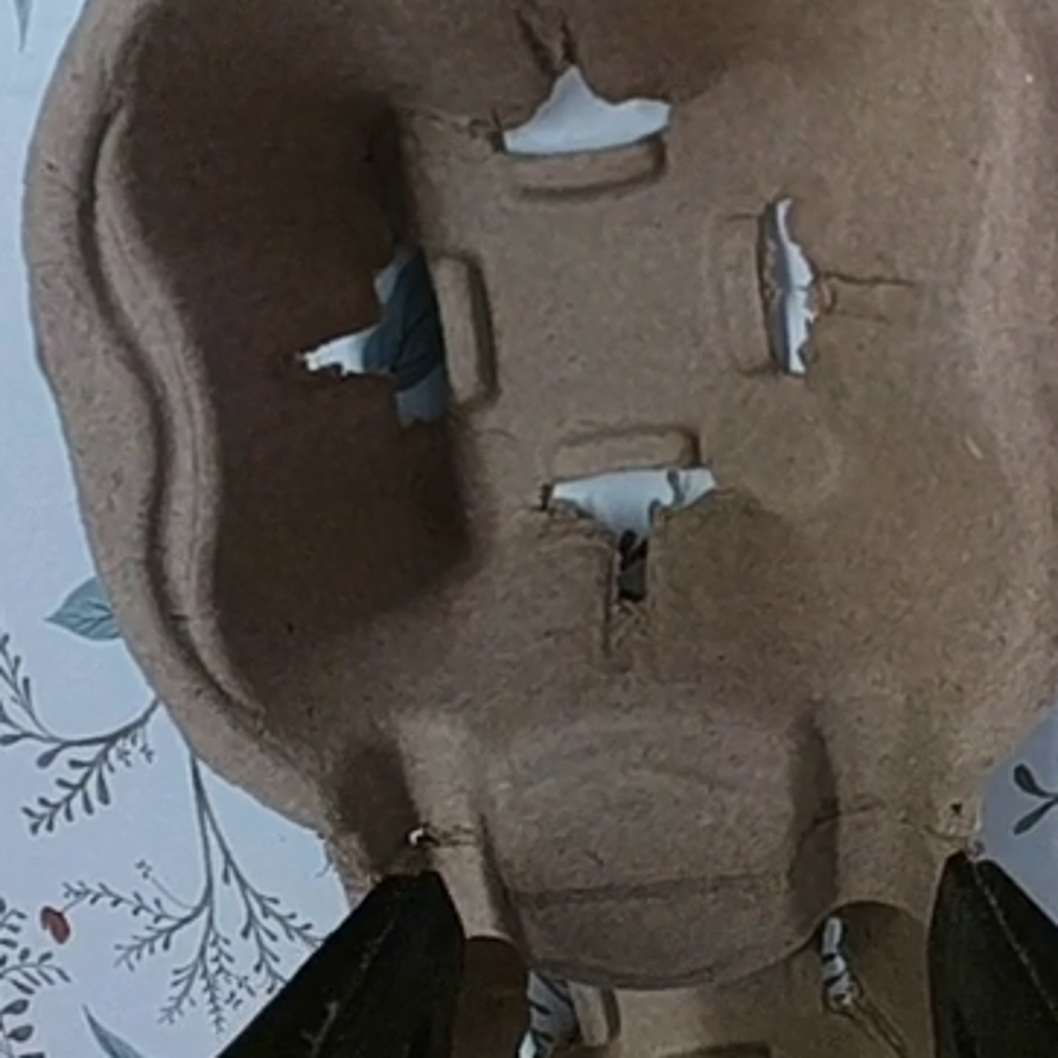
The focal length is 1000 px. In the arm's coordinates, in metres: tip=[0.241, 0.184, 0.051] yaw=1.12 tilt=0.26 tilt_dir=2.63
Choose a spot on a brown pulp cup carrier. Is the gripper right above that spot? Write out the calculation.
Brown pulp cup carrier: pixel (648, 788)
Where the gripper would land: (688, 918)
Offset right in the image ~ -0.004 m
Offset up in the image ~ 0.017 m
Image right, in the arm's axes = (cos(yaw), sin(yaw)) = (cos(1.12), sin(1.12)) = (0.436, 0.900)
Image up, in the arm's axes = (-sin(yaw), cos(yaw)) = (-0.900, 0.436)
Move = offset right * image right + offset up * image up = -0.004 * (0.436, 0.900) + 0.017 * (-0.900, 0.436) = (-0.017, 0.004) m
Target = tip + move = (0.241, 0.184) + (-0.017, 0.004) = (0.224, 0.188) m
Distance to move = sqrt((-0.017)**2 + 0.004**2) = 0.017 m
Lined up (within 0.02 m)? 0.017 < 0.02, so yes
